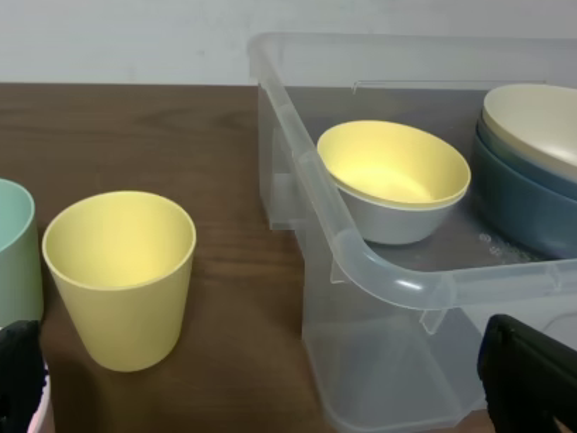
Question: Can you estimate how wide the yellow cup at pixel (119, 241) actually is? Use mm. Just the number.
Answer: 67

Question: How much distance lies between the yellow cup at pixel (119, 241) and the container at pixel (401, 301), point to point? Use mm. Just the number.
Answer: 178

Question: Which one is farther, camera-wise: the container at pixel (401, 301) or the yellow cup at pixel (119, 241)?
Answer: yellow cup

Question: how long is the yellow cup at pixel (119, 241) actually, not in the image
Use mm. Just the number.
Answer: 100

